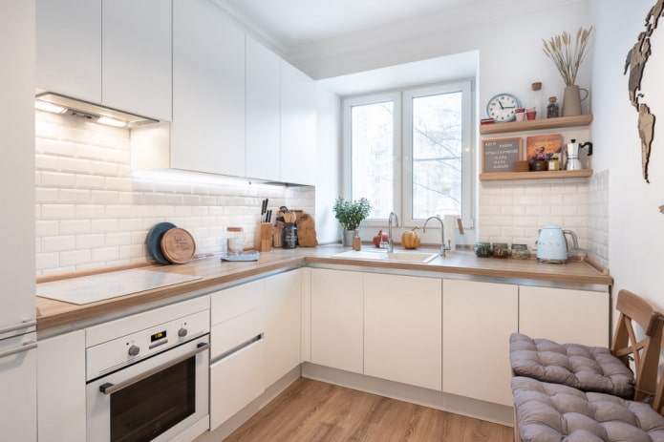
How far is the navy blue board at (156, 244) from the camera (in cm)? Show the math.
Opposite edges: (162, 222), (162, 265)
Real size: about 24.7 cm
Size in the image = 265 - 222 = 43 px
Focal length: about 360 px
Distance = focal length * real size / size in the image = 360 * 24.7 / 43 = 206.8 cm
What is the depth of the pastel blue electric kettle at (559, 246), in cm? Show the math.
Opposite edges: (536, 244), (578, 244)
Real size: about 25.4 cm
Size in the image = 578 - 536 = 42 px
Distance = focal length * real size / size in the image = 360 * 25.4 / 42 = 217.7 cm
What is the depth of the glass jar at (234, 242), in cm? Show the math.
Opposite edges: (235, 226), (235, 254)
Real size: about 18.9 cm
Size in the image = 254 - 226 = 28 px
Distance = focal length * real size / size in the image = 360 * 18.9 / 28 = 243.0 cm
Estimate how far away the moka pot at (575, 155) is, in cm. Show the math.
Opposite edges: (574, 138), (574, 170)
Real size: about 19.7 cm
Size in the image = 170 - 138 = 32 px
Distance = focal length * real size / size in the image = 360 * 19.7 / 32 = 221.6 cm
